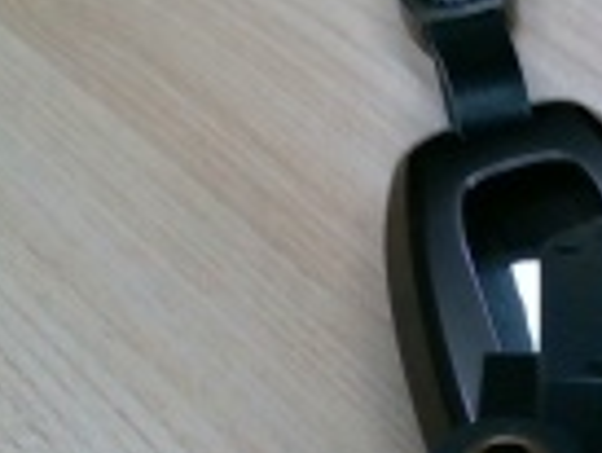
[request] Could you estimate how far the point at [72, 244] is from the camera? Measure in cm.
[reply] 15.5cm
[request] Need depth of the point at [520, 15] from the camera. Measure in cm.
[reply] 15.9cm
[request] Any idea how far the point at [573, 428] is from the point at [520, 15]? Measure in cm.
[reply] 10.1cm
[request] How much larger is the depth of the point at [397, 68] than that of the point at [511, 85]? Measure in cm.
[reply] 2.1cm
